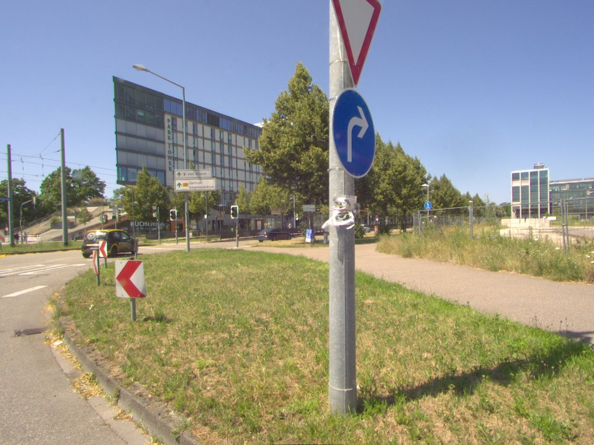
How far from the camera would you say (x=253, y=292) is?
751 centimetres

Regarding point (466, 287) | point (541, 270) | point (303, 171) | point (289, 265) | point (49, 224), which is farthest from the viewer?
point (49, 224)

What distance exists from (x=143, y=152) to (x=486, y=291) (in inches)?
2988

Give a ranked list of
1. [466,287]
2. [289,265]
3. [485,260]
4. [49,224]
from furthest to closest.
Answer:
[49,224]
[289,265]
[485,260]
[466,287]

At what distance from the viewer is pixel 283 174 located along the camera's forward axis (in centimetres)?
2844

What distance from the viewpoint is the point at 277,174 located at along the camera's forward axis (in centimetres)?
2916

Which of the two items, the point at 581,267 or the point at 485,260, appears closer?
the point at 581,267

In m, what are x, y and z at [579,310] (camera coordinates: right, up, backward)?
(4.60, -1.38, -5.84)

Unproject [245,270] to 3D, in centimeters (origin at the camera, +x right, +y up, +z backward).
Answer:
(-164, -149, -1179)

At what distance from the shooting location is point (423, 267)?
11.7 metres

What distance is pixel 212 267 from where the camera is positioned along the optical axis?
12.3 meters

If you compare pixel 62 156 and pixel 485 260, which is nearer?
pixel 485 260

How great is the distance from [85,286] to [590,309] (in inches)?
384

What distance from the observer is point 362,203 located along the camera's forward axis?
138 ft

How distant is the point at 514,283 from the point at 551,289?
804 mm

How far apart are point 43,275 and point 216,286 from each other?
6.98 meters

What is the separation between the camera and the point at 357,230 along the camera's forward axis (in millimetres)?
39883

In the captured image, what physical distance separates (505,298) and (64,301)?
8300 mm

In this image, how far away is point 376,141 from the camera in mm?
2649

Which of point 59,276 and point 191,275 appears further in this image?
point 59,276

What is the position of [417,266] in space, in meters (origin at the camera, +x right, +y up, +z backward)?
(3.99, -1.42, -12.03)

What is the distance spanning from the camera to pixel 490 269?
10440 mm

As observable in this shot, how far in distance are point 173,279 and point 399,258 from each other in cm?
935
